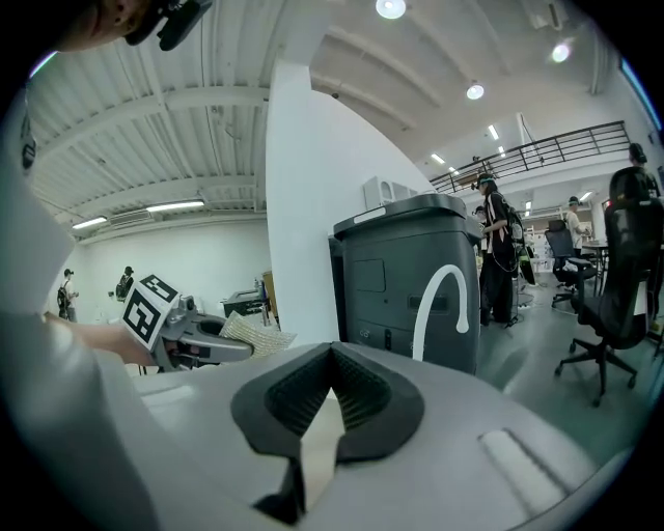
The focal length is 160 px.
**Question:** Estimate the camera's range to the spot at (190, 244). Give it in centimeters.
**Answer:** Approx. 274.7 cm

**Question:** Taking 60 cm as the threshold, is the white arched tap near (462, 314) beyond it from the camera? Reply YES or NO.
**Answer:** NO

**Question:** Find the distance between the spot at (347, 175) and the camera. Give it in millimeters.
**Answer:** Approx. 1763 mm

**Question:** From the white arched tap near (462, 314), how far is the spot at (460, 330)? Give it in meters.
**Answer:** Approx. 0.043 m

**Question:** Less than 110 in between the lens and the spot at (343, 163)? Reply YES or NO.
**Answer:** YES

